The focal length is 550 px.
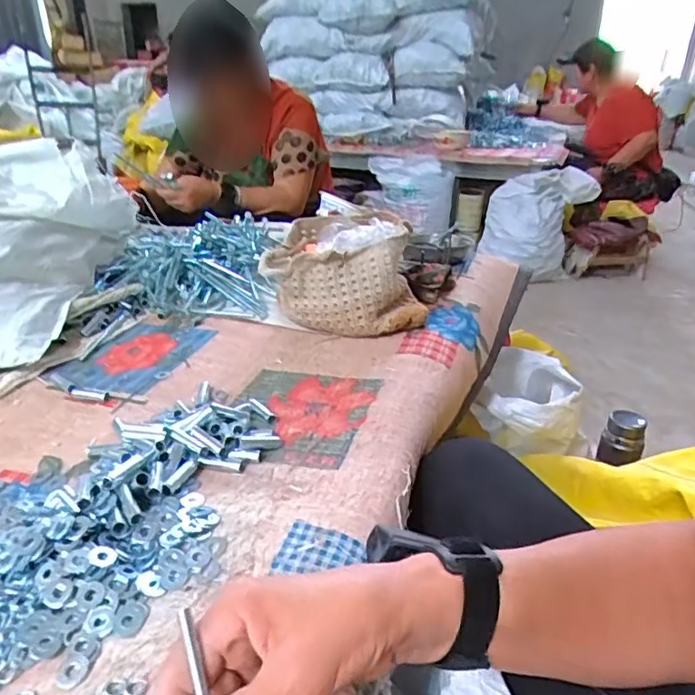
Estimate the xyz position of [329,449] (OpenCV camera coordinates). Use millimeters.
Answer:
(-17, 98, 527)

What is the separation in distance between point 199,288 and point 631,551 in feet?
2.340

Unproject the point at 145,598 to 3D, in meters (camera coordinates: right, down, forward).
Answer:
(-0.141, 0.175, 0.384)

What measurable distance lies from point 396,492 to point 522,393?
0.778 m

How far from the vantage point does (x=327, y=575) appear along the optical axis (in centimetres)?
27.9

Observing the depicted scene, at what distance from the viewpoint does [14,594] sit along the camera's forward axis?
0.379m

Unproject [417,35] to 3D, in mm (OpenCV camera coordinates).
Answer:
(330, -1461, 2584)

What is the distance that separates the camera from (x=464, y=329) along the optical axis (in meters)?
0.784

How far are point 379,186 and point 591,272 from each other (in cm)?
105.3

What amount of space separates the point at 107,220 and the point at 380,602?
0.754 m

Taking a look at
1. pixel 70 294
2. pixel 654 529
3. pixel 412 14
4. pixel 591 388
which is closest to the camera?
pixel 654 529

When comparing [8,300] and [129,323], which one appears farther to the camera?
[129,323]

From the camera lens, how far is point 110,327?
779mm

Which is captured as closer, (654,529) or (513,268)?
(654,529)

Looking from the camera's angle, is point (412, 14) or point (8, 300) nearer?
point (8, 300)

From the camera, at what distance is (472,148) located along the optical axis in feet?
8.393

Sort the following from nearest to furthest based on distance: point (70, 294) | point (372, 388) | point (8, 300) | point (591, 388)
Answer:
point (372, 388) < point (8, 300) < point (70, 294) < point (591, 388)

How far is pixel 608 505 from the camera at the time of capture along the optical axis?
659 millimetres

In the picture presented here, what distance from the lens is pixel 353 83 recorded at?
2586 mm

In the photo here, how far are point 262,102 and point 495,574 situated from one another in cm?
118.9

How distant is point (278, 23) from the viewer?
2.564 m

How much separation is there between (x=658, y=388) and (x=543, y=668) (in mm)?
1575

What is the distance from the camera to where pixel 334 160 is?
2.451m
